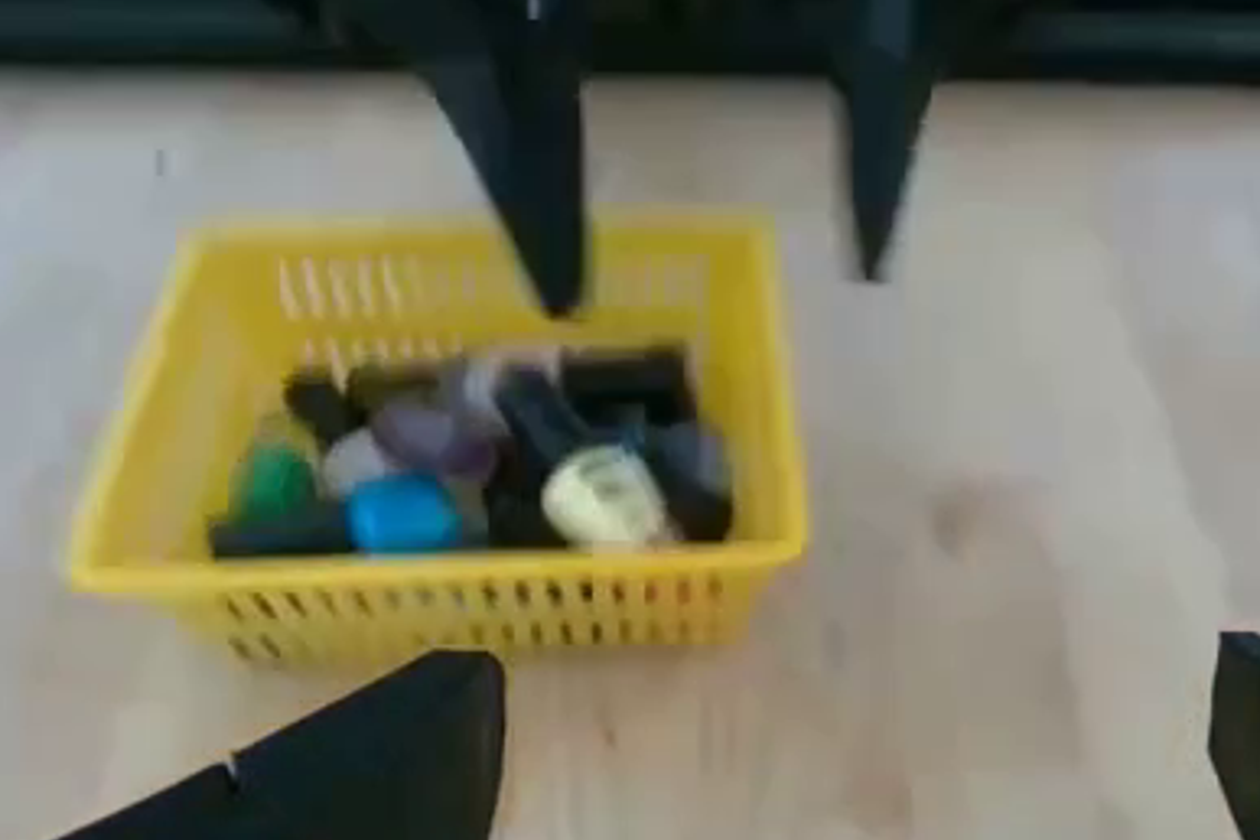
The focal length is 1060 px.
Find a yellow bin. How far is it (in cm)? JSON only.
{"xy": [148, 490], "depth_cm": 22.7}
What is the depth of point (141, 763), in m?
0.241
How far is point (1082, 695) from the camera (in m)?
0.259
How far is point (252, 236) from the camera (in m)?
0.268
